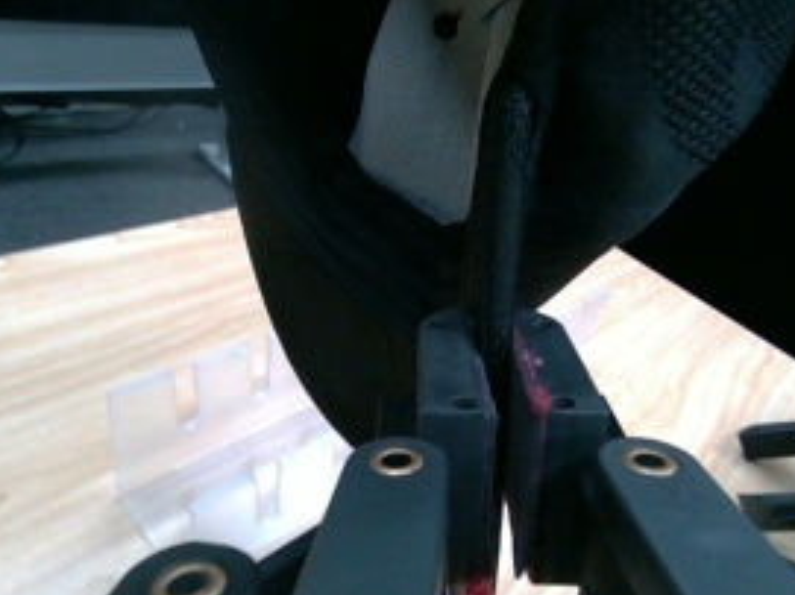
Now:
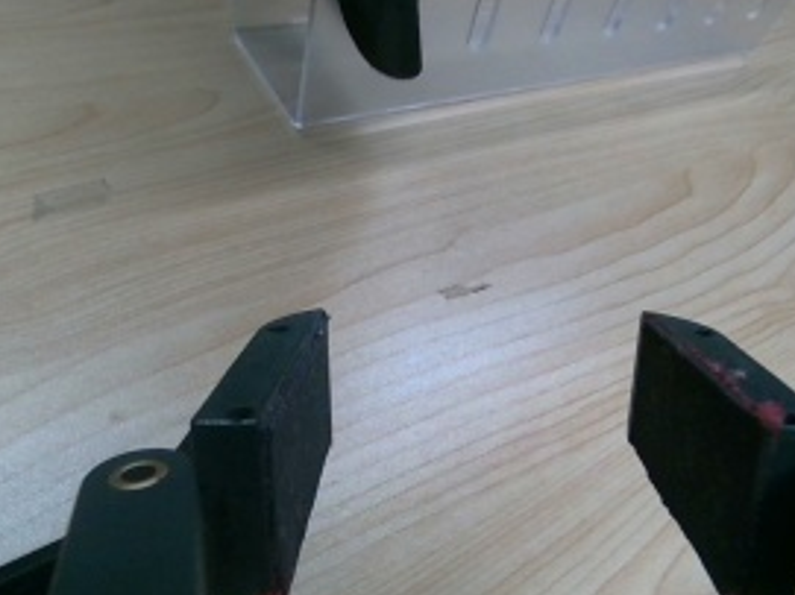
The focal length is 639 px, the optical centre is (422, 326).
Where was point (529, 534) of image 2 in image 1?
out of view
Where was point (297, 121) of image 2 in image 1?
hidden
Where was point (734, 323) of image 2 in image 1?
out of view
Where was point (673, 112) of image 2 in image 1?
hidden
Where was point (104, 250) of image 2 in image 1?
out of view
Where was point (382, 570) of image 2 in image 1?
out of view
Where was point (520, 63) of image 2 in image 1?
hidden
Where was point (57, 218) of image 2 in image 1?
out of view
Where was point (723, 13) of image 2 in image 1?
hidden
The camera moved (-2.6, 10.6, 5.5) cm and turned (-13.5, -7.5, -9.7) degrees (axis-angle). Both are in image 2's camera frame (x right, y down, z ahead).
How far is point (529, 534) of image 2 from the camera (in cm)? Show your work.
In image 1: out of view, so can't triangulate
Depth by eye ≈ 17.3 cm
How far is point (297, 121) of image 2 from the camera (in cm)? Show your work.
In image 1: hidden, so can't triangulate
Depth by eye ≈ 23.4 cm
